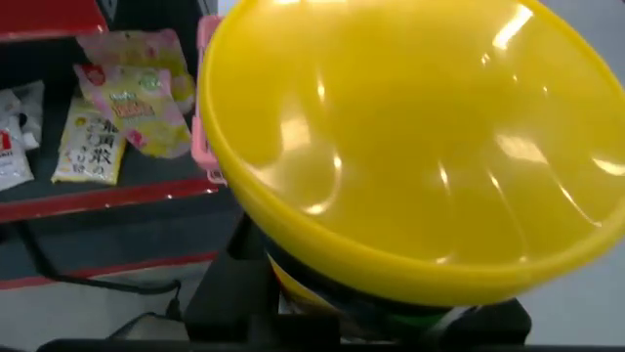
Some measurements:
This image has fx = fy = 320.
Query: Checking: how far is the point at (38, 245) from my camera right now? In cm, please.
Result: Looks like 101.3 centimetres.
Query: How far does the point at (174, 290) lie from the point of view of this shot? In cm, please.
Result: It's about 104.3 centimetres away.
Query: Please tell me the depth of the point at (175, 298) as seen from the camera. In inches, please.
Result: That's 39.2 inches.
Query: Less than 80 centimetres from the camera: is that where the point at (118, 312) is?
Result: no
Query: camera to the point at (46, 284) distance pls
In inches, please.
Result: Looks like 39.8 inches.
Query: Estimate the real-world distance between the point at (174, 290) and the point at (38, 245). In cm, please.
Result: approx 44.4 centimetres
